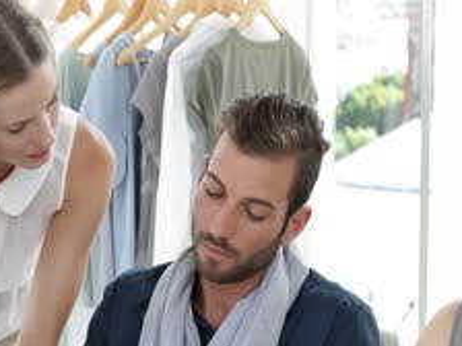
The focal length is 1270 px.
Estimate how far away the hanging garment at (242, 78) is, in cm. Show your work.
Endpoints: (187, 109), (307, 58)
Real span ≈ 27.7 cm
Span in the image = √((307 - 187)² + (109 - 58)²) = 130 px
Depth = focal length × real span / span in the image = 1270 × 27.7 / 130 = 270.6 cm
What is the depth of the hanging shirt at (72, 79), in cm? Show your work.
Endpoints: (74, 50), (74, 110)
Real span ≈ 13.4 cm
Span in the image = 110 - 50 = 60 px
Depth = focal length × real span / span in the image = 1270 × 13.4 / 60 = 283.6 cm
